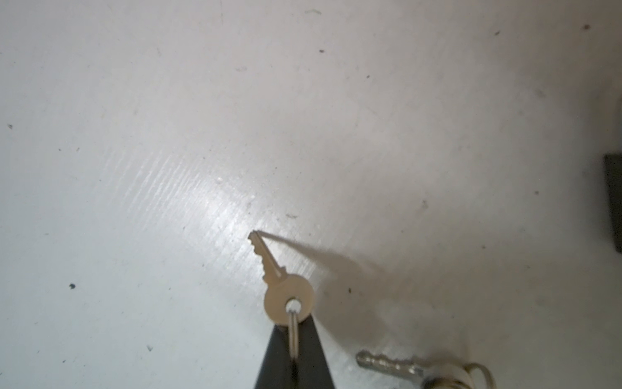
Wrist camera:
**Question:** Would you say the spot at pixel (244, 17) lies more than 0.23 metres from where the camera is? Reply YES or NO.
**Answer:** NO

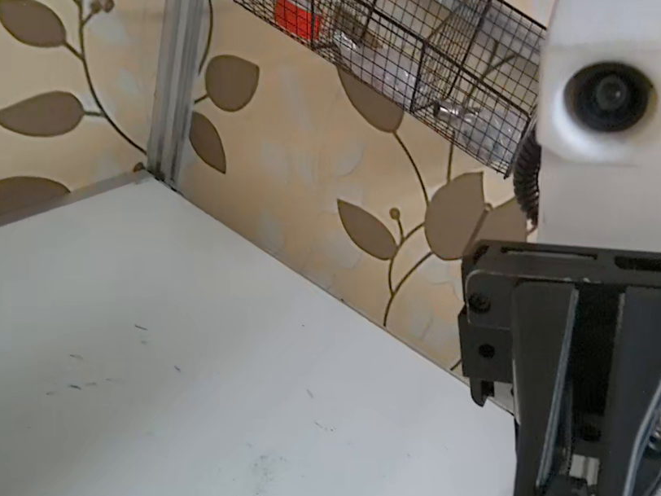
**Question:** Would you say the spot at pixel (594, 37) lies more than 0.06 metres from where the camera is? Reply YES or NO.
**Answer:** YES

